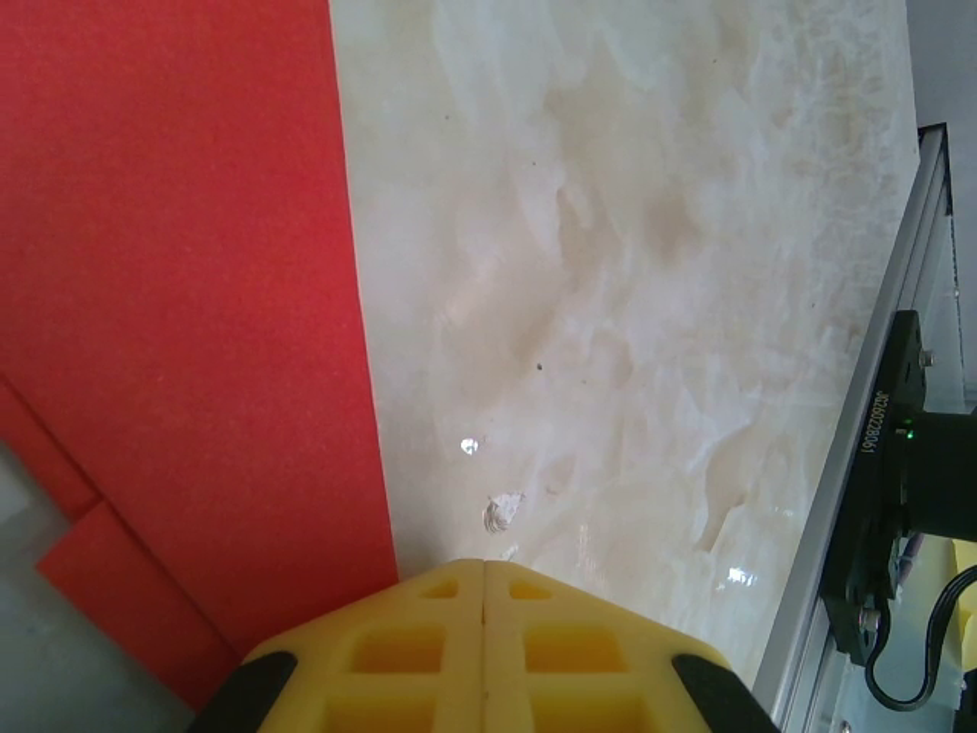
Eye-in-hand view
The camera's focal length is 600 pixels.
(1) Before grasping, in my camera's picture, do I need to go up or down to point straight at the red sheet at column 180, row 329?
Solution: up
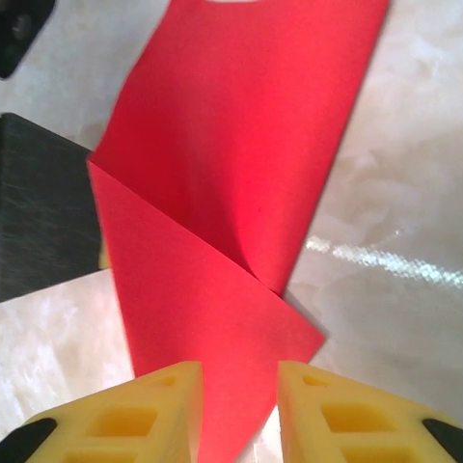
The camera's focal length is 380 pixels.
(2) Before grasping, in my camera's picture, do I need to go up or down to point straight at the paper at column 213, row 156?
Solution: up
